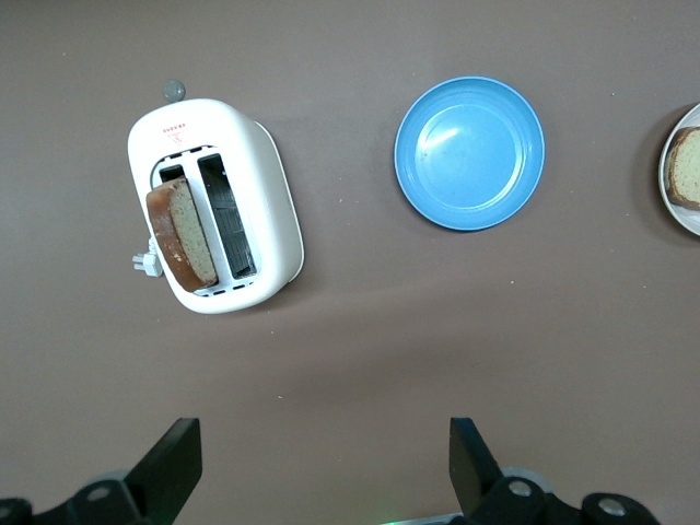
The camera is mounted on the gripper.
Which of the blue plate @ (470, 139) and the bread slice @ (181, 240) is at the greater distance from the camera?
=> blue plate
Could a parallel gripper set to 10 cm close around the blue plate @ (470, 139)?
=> No
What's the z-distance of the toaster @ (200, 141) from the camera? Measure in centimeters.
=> 42.4
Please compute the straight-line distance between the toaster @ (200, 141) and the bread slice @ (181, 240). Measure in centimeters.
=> 11.3
